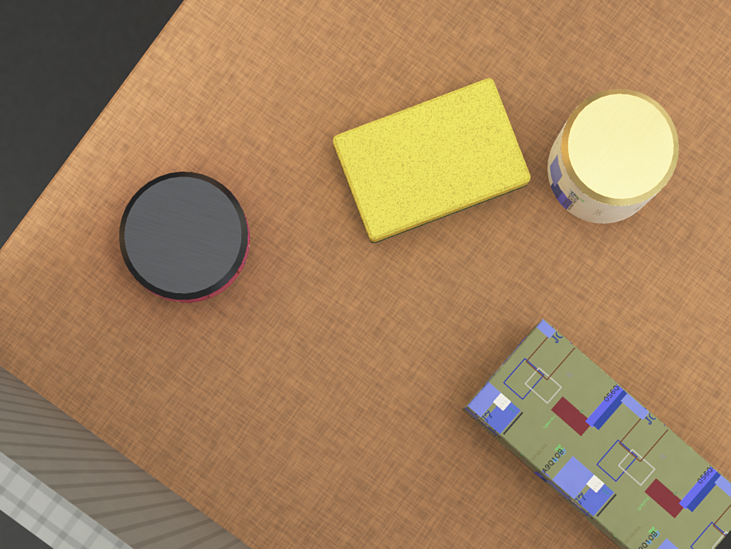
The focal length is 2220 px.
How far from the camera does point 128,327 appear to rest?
1.49 meters

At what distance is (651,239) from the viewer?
1.50 metres

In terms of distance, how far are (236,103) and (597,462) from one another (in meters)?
0.34

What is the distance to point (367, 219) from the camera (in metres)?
1.47

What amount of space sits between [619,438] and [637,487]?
3.3cm

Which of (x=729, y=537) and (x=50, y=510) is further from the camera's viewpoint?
(x=729, y=537)

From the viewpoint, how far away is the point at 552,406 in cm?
141.4

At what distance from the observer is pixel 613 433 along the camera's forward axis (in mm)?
1413

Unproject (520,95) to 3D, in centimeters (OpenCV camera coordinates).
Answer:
(10.5, -12.1, 150.3)

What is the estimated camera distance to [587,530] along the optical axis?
147.8cm

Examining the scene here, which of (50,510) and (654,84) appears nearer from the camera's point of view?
(50,510)

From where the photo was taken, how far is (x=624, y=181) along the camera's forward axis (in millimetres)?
1388

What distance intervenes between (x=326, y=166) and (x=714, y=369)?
0.29m

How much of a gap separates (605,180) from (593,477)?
0.619 ft

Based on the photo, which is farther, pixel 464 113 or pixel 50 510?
pixel 464 113

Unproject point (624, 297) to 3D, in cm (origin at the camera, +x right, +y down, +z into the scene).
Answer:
(17.4, 1.6, 149.2)

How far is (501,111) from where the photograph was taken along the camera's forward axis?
147.5 cm
